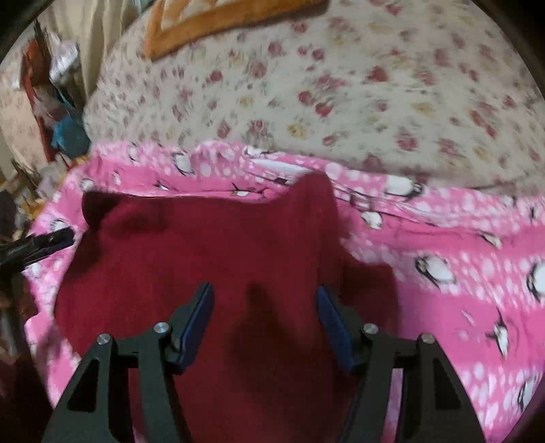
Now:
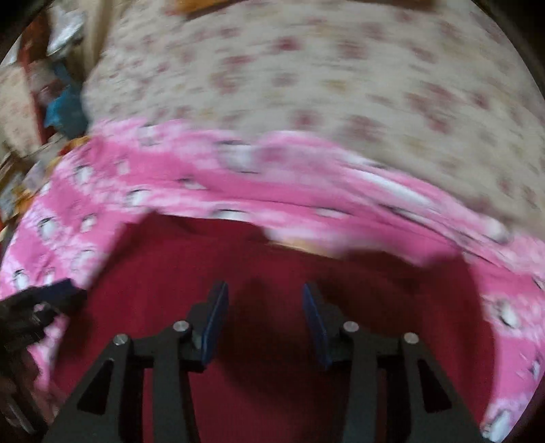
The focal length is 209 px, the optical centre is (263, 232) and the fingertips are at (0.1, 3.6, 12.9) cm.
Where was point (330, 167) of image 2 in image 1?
[238, 160]
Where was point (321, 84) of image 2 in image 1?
[236, 103]
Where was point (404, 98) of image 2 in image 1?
[295, 97]
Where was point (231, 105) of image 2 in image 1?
[183, 128]
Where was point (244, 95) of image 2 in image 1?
[190, 119]
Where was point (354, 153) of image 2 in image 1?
[253, 148]
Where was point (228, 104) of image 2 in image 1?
[181, 127]
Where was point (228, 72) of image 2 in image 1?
[180, 103]
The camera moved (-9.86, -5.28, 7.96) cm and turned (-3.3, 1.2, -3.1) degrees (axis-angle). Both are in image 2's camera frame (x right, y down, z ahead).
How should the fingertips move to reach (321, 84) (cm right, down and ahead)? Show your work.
In image 1: (236, 103)
Lens distortion: too large to triangulate
Depth by eye ≈ 17.9 cm
Right of the camera ≈ 6.3 cm
Down from the camera ≈ -16.1 cm
From the fingertips = (right, down, depth) - fingertips = (6.3, -16.1, 17.9) - (0.1, 3.6, 12.9) = (6.2, -19.7, 5.0) cm
Between the fingers? no
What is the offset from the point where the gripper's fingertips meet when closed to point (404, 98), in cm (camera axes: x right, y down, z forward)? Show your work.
In image 1: (295, 97)
Lens distortion: too large to triangulate
Depth by eye ≈ 14.6 cm
Right of the camera ≈ 14.6 cm
Down from the camera ≈ -13.9 cm
From the fingertips = (right, down, depth) - fingertips = (14.6, -13.9, 14.6) - (0.1, 3.6, 12.9) = (14.5, -17.5, 1.7) cm
Between the fingers? no
